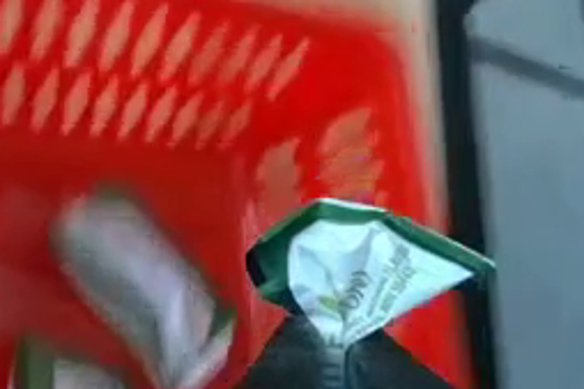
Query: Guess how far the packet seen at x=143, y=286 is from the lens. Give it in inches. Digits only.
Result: 6.6
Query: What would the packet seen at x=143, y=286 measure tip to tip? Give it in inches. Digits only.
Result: 2.0
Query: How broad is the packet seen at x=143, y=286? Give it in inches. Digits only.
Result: 0.9
